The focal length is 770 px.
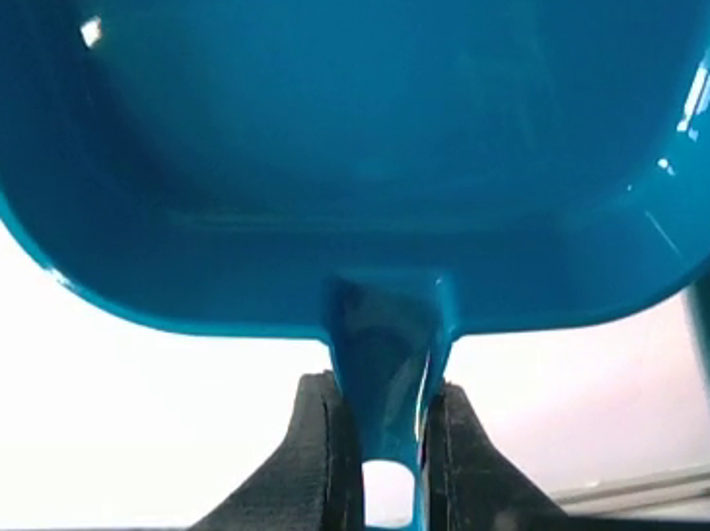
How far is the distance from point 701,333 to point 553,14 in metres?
0.087

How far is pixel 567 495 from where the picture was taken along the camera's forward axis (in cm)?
81.7

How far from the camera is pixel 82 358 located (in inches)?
24.94

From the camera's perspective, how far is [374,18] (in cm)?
11.8

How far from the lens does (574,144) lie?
0.126 meters

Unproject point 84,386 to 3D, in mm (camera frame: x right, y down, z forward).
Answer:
(-226, 102, 655)

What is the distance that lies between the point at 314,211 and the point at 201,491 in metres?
0.687

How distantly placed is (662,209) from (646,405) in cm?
67.3

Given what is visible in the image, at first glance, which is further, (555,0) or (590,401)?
(590,401)

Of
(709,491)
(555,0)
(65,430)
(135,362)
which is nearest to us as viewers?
(555,0)

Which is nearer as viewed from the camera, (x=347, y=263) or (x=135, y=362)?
(x=347, y=263)

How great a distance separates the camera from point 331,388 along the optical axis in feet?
0.412

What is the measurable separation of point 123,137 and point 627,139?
0.082 meters

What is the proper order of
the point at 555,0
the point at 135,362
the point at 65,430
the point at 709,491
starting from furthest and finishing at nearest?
the point at 709,491 → the point at 65,430 → the point at 135,362 → the point at 555,0

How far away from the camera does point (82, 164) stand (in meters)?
0.126

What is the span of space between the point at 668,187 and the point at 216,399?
592 millimetres

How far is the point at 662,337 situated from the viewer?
667mm

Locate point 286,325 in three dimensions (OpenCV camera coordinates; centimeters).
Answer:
(-1.1, 1.0, 12.3)

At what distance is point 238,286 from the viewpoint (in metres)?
0.128

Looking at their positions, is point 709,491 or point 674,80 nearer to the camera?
point 674,80

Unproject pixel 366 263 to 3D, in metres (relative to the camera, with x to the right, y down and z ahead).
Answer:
(0.002, 0.000, 0.130)

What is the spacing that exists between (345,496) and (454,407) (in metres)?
0.030

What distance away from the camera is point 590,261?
0.122 m
